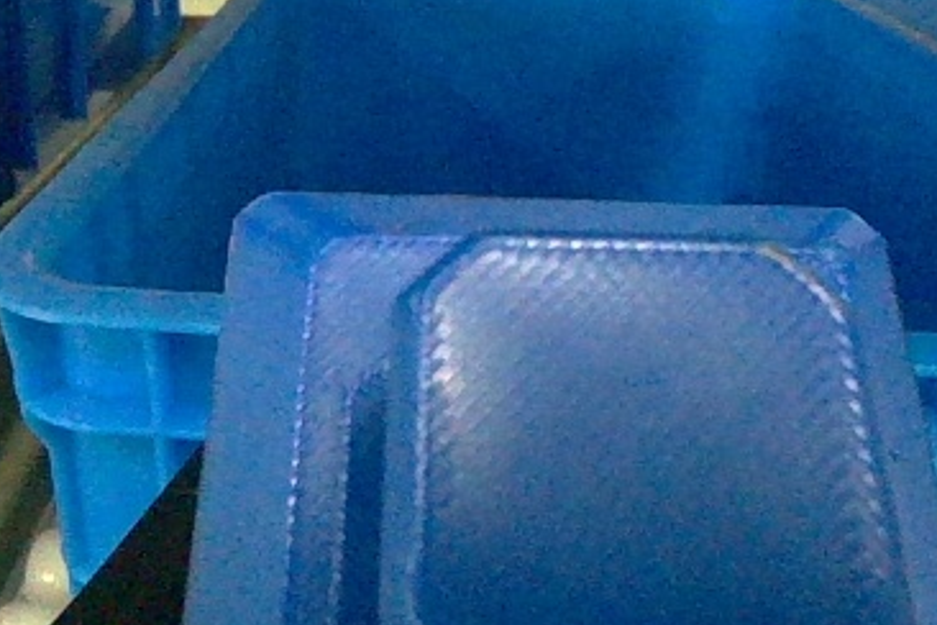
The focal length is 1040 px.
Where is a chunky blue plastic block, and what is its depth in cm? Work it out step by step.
Pixel: (720, 598)
Edges: (203, 491), (935, 491)
Size in the image = 935 - 203 = 732 px
True size: about 4.5 cm
Distance from the camera = focal length * true size / size in the image = 1040 * 4.5 / 732 = 6.4 cm
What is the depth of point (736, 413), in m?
0.064
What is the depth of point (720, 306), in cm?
6.6
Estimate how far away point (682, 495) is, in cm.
6.2
